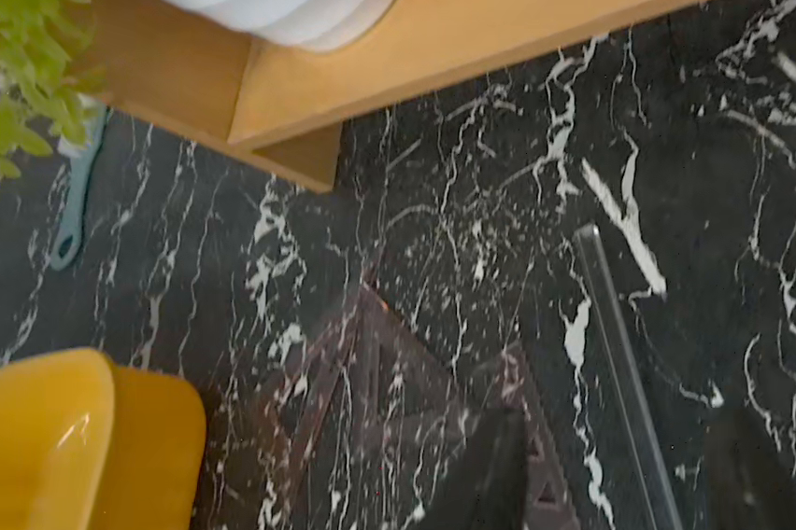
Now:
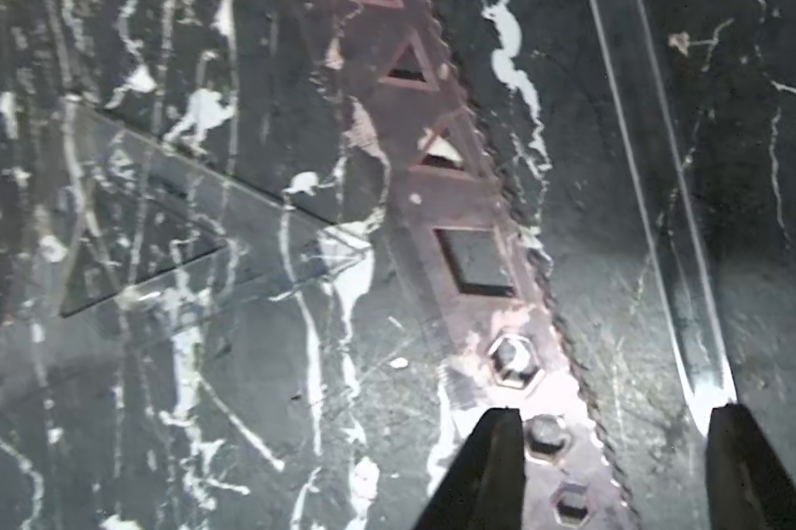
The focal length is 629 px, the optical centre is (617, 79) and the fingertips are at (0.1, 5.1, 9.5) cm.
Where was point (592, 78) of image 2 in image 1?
[637, 497]
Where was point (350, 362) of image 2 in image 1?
out of view
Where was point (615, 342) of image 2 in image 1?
out of view
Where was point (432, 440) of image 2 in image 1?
out of view
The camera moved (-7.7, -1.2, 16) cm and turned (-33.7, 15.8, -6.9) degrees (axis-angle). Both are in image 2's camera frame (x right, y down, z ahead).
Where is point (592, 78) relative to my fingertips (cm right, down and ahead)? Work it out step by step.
In image 1: (637, 497)
Lens distortion: small
With the camera's turn undone = (637, 497) rotated by (33.7, -15.8, 6.9) degrees = (444, 72)
Shift in x = 444 − 592 = -148 px
Pixels from centre = 444 − 617 = -173 px
Depth = (focal length × move right − pixels from centre × move ahead) / shift = (629 × (-7.7) − (-173) × 16) / (-148) = (-4843.3 − (-2768)) / (-148) = -2075.3 / (-148) = 14.0 cm
Right of the camera = (x − centre x) × depth / focal length = (592 − 617) × 14.0 / 629 = -0.6 cm
Down from the camera = (y − centre y) × depth / focal length = (78 − 79) × 14.0 / 629 = 0.0 cm
Offset = (right, down, depth) − fingertips = (-0.6, 0.0, 14.0) − (0.1, 5.1, 9.5) = (-0.7, -5.1, 4.5) cm
Would closing now pinch that exact spot? no
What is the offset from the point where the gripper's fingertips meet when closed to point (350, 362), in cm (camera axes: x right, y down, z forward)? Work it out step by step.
In image 1: out of view, so can't triangulate
Depth by eye ≈ 15.7 cm
Right of the camera ≈ -6.7 cm
Down from the camera ≈ 6.6 cm
Offset = (right, down, depth) − fingertips = (-6.7, 6.6, 15.7) − (0.1, 5.1, 9.5) = (-6.8, 1.5, 6.2) cm
Would closing now pinch that exact spot? no
